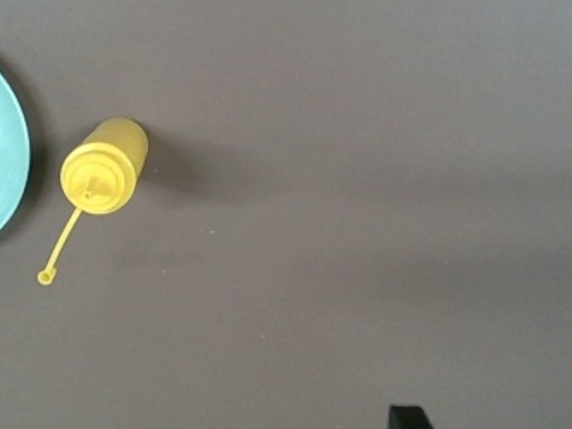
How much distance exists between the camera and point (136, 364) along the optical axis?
2.018 ft

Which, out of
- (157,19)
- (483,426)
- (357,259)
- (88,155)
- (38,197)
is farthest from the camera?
(483,426)

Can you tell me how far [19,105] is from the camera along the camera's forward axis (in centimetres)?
51.5

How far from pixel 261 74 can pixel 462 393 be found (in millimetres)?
353

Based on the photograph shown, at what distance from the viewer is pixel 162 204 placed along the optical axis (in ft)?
1.879

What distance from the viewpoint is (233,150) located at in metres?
0.564

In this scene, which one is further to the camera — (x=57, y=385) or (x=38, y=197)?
(x=57, y=385)

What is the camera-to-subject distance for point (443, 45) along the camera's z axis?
21.73 inches

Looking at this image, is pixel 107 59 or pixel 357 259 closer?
pixel 107 59

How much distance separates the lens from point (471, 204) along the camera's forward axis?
593 mm

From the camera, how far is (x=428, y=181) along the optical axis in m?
0.584

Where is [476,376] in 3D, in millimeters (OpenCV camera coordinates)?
(176, 150, 643)

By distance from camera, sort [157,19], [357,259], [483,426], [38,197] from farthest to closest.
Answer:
1. [483,426]
2. [357,259]
3. [38,197]
4. [157,19]

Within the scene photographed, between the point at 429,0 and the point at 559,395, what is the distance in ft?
1.276

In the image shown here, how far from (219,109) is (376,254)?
0.618ft

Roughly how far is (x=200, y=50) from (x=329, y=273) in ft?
0.737

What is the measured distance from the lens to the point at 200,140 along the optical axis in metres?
0.559

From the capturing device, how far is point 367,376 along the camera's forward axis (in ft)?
2.082

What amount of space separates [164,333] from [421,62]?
327 millimetres

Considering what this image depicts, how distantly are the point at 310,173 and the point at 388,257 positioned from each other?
105 mm

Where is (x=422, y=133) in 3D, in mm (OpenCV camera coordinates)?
(115, -69, 571)

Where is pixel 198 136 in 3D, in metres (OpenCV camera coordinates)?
(-0.074, -0.066, 0.558)

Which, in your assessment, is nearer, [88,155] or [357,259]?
[88,155]
